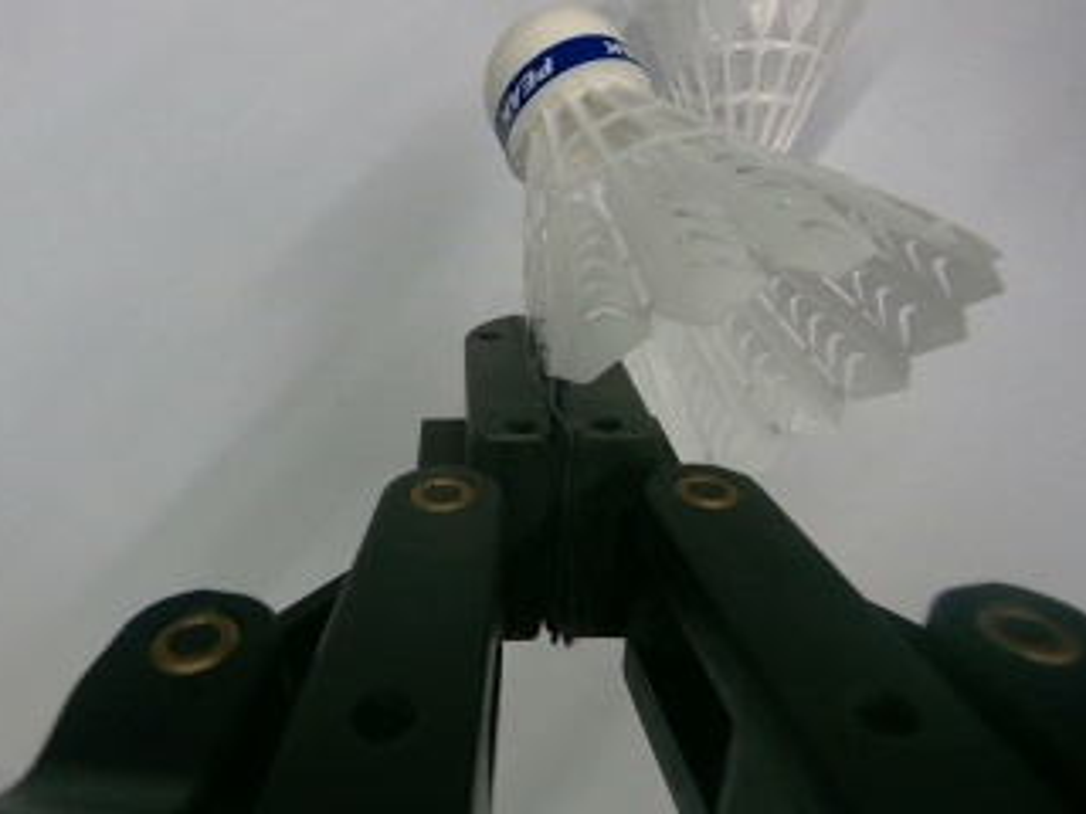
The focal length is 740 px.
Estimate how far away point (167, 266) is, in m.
0.189
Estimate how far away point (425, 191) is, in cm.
20.0
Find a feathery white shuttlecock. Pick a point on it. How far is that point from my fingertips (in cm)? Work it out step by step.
Where the fingertips would meet: at (511, 375), depth ≈ 10.8 cm
Feathery white shuttlecock: at (731, 266), depth ≈ 9.1 cm
Forward = object depth - fingertip depth = 9.1 - 10.8 = -1.7 cm
Right of the fingertips ≈ 2.6 cm
Down from the fingertips ≈ -1.3 cm
Total distance = sqrt(forward^2 + right^2 + down^2) = sqrt((-1.7)^2 + 2.6^2 + (-1.3)^2) = 3.4 cm
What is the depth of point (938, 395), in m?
0.202
